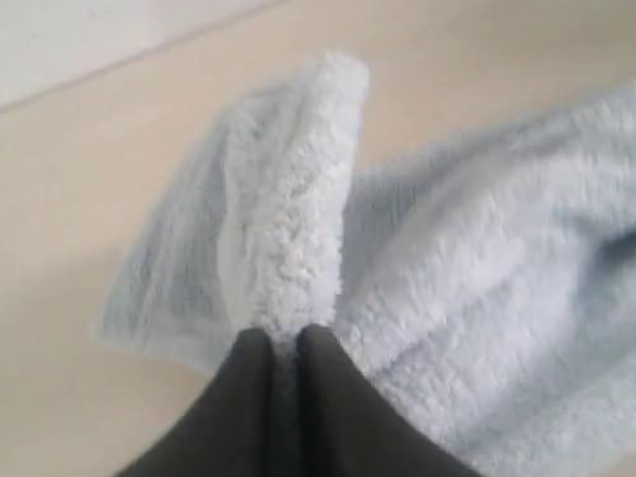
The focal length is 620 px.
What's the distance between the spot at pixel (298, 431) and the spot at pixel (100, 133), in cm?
30.9 cm

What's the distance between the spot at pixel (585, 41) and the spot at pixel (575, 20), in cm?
1.3 cm

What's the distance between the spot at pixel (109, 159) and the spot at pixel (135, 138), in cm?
1.9 cm

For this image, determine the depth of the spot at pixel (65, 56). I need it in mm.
359 mm

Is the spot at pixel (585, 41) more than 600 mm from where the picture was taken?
no

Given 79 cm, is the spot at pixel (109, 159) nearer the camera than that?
yes

